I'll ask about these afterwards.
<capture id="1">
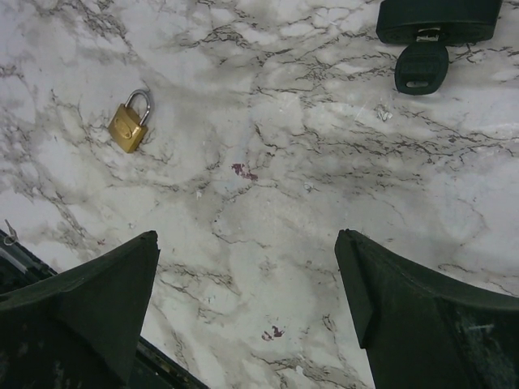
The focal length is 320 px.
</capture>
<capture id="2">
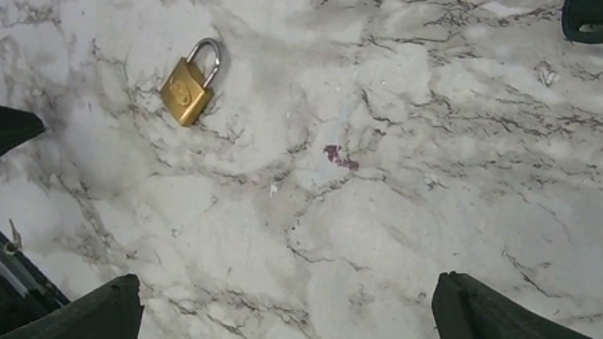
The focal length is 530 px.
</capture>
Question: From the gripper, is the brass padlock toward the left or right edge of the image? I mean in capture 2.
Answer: Left

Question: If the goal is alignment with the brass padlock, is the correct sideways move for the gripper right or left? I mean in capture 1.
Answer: Left

